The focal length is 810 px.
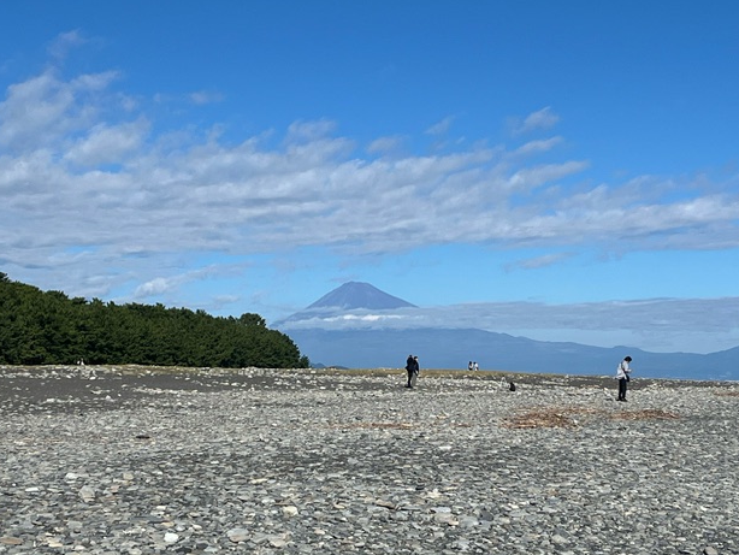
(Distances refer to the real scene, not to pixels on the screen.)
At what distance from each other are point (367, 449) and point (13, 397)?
2482cm

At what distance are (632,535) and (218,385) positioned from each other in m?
43.0

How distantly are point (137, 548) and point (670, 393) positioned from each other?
58.9m

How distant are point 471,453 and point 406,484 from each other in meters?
5.08

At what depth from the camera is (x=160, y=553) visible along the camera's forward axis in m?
12.7

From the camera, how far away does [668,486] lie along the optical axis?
19.6 m

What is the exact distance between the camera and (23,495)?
16068 millimetres

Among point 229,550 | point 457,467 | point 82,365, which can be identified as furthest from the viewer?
point 82,365

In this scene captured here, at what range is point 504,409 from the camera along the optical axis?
41.8 m

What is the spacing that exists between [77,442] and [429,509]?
45.9 ft

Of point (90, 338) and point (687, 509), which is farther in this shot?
point (90, 338)

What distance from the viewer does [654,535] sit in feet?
49.6

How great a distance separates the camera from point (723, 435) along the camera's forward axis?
1265 inches

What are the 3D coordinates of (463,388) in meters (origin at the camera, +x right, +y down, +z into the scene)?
(7.34, 8.61, 62.60)

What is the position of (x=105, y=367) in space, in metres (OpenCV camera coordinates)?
(-20.53, 7.02, 62.71)

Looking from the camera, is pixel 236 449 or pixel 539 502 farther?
pixel 236 449

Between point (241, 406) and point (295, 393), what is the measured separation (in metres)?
10.8

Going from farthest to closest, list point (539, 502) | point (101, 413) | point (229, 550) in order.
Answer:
point (101, 413)
point (539, 502)
point (229, 550)

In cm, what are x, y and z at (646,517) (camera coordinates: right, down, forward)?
(562, 485, 1631)

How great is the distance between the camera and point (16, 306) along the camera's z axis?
69.2 m

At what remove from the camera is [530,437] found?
27.8 meters

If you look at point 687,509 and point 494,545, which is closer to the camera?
point 494,545

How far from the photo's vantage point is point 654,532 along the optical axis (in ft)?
50.0
